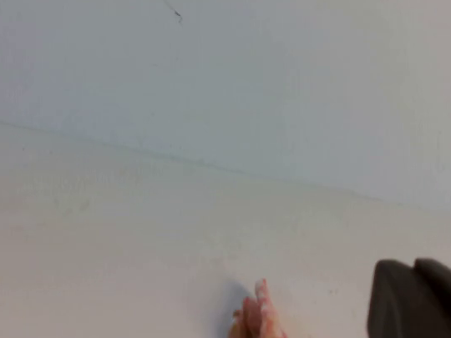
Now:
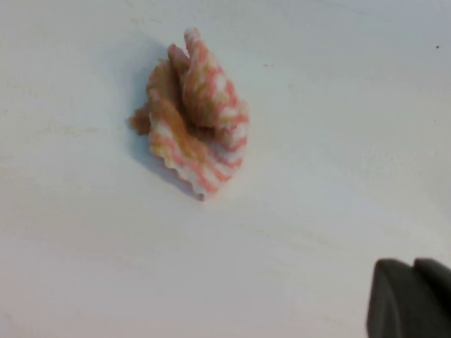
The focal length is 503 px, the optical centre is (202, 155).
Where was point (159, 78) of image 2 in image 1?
[236, 337]
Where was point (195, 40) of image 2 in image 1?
[262, 308]
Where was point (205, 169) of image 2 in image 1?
out of view
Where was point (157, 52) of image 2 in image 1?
[235, 293]
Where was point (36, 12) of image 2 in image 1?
[138, 267]
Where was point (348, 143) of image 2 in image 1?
out of view
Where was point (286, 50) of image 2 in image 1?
[349, 269]
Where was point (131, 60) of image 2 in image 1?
[214, 306]
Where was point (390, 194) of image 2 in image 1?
out of view
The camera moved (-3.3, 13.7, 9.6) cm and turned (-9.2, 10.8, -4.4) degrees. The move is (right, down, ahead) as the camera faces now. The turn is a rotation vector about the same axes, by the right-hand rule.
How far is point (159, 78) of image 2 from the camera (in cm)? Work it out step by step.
In image 1: (236, 337)
Lens distortion: small
Without the rotation = (236, 337) rotated by (9.2, -10.8, 4.4) degrees = (131, 249)
Parallax in y = 249 - 78 = 171 px
Pixels from centre = 249 - 155 = 94 px
Depth = (focal length × move down - pixels from centre × move ahead) / parallax = (503 × 13.7 - 94 × 9.6) / 171 = (6891.1 - 902.4) / 171 = 5988.7 / 171 = 35.0 cm
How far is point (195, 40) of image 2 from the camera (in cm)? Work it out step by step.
In image 1: (262, 308)
Lens distortion: small
Without the rotation = (262, 308) rotated by (9.2, -10.8, 4.4) degrees = (158, 223)
Parallax in y = 223 - 40 = 183 px
Pixels from centre = 223 - 155 = 68 px
Depth = (focal length × move down - pixels from centre × move ahead) / parallax = (503 × 13.7 - 68 × 9.6) / 183 = (6891.1 - 652.8) / 183 = 6238.3 / 183 = 34.1 cm
